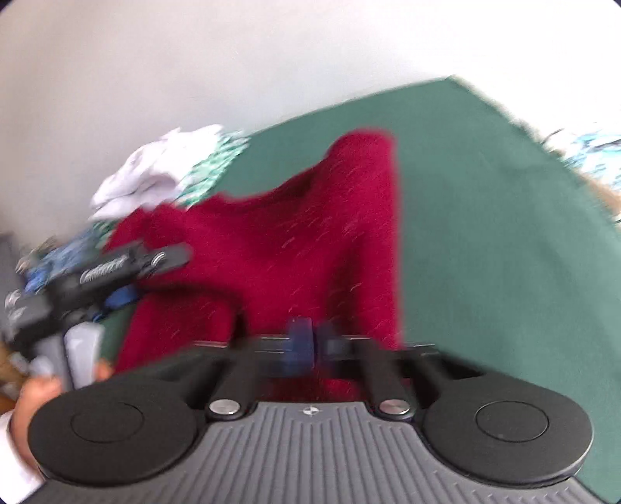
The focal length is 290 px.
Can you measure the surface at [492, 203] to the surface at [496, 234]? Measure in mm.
62
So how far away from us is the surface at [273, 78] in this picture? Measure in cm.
41.8
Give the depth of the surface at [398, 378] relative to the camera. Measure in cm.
7.1
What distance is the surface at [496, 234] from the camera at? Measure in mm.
268
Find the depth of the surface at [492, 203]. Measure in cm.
30.7
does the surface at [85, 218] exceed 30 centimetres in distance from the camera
yes
